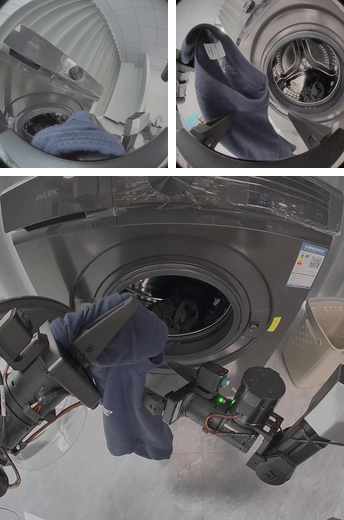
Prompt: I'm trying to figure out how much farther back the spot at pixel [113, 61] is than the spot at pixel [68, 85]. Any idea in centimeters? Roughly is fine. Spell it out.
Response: one hundred fifty-eight centimetres

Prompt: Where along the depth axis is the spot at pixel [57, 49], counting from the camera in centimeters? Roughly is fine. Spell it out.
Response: seventeen centimetres

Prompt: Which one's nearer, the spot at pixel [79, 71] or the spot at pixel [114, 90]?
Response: the spot at pixel [79, 71]

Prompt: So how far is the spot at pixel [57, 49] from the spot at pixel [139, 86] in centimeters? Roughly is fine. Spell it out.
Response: three hundred eighteen centimetres

